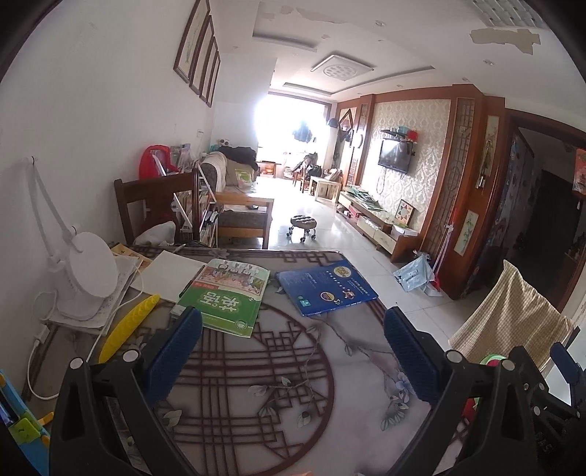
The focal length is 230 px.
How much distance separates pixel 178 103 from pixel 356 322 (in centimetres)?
171.3

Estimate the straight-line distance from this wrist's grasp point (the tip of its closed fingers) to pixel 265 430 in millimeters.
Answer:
281

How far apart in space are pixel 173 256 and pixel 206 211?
1.096 meters

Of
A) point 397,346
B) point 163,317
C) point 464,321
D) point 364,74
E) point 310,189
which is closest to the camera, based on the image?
point 397,346

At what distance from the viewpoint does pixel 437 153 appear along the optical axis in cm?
221.3

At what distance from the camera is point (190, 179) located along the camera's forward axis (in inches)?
36.64

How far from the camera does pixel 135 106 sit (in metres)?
0.638

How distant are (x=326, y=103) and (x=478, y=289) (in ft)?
16.512

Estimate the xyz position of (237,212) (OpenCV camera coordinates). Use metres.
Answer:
(-0.536, -0.327, 2.104)

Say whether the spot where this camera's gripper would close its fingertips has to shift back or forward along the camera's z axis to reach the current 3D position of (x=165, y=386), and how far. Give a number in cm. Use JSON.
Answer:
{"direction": "back", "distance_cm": 6.6}

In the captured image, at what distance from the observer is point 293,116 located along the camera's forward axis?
466.9 cm

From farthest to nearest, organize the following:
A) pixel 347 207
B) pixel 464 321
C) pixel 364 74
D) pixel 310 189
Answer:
pixel 310 189
pixel 347 207
pixel 364 74
pixel 464 321

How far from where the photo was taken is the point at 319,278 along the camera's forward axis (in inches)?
25.85

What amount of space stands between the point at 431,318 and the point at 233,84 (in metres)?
3.870

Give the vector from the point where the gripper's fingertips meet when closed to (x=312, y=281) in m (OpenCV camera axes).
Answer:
(0.054, 0.064, 0.507)

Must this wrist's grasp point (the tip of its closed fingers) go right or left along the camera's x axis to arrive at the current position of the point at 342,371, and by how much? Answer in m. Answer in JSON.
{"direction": "right", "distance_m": 0.096}

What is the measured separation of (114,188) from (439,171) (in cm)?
293.8

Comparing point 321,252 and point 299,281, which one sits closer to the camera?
point 299,281

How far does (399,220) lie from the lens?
2895mm

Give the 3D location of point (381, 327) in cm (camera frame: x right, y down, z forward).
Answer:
(22.2, 20.3, 51.0)

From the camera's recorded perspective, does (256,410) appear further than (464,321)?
No

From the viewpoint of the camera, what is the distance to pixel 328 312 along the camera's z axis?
1.770 feet

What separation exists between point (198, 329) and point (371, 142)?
4.245 metres

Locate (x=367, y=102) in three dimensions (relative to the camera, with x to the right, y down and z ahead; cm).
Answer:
(141.4, -273.9, 347.2)

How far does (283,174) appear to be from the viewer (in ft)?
18.510

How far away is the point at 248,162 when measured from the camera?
10.939 feet

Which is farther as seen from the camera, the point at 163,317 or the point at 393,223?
the point at 393,223
